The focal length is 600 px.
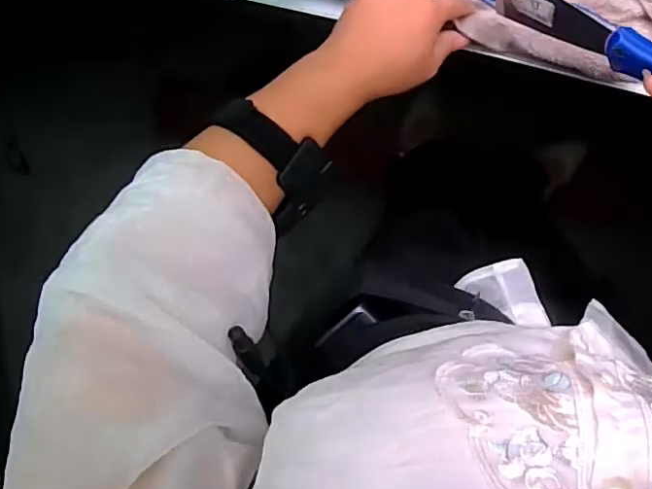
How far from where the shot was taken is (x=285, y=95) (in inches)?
14.02

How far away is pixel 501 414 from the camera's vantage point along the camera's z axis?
22.1cm

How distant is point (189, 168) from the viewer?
1.034 ft

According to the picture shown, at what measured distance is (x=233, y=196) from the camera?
32.0 cm

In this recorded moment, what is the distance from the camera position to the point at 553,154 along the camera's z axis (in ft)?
3.890

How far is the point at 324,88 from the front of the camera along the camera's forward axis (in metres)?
0.359

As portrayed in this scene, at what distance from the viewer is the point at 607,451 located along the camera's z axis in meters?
0.212

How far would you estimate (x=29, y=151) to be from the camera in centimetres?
207.7

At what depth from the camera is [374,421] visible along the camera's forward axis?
0.717 feet
